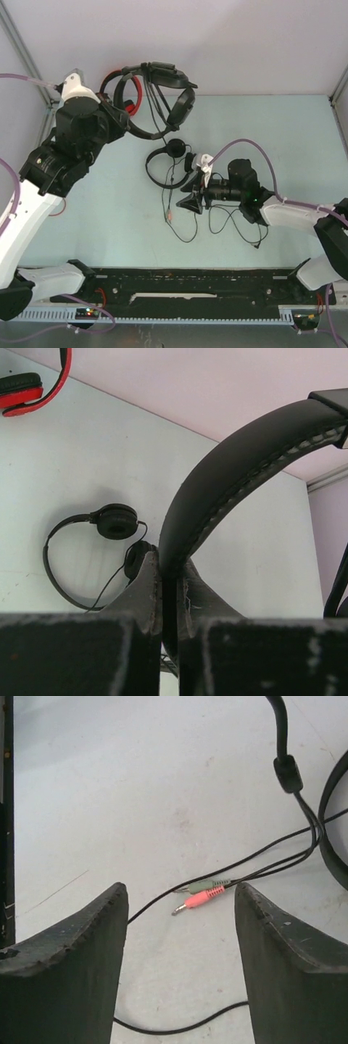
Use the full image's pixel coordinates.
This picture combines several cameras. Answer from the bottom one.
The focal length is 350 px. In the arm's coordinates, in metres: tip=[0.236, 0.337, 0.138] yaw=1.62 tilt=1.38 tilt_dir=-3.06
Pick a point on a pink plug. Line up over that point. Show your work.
Pink plug: pixel (199, 899)
Going straight down, the gripper lands at: (214, 953)
Error right in the picture ≈ -0.009 m
Error up in the picture ≈ 0.041 m
Picture right, in the arm's axes = (cos(yaw), sin(yaw)) = (cos(1.62), sin(1.62)) = (-0.049, 0.999)
Picture up, in the arm's axes = (-sin(yaw), cos(yaw)) = (-0.999, -0.049)
Move = error right × picture right + error up × picture up = -0.009 × (-0.049, 0.999) + 0.041 × (-0.999, -0.049) = (-0.041, -0.011) m
Goal = tip + move = (0.236, 0.337) + (-0.041, -0.011) = (0.195, 0.326) m
Distance to move = √((-0.041)² + (-0.011)²) = 0.042 m
Lined up to begin with (within 0.02 m)? 0.042 ≥ 0.02, so no
